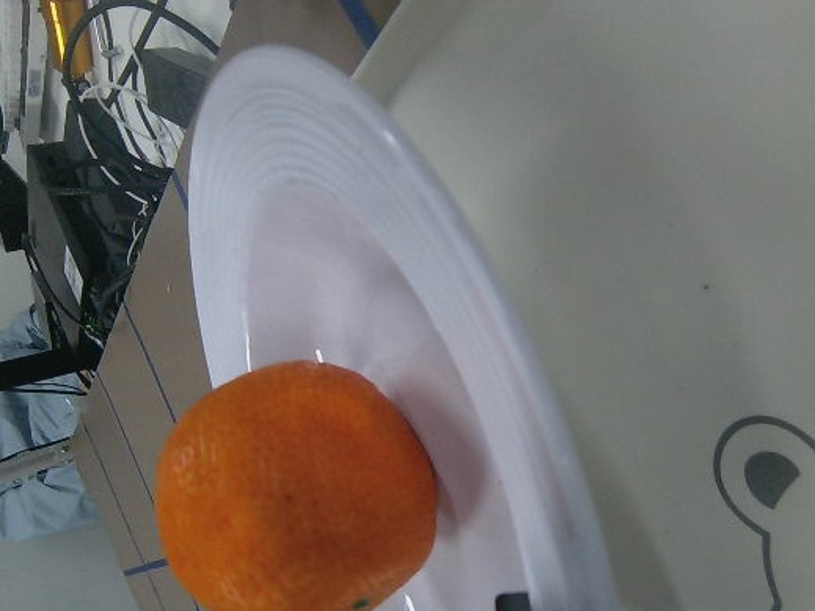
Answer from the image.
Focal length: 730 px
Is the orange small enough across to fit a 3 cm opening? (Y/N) N
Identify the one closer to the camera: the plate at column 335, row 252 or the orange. Should be the orange.
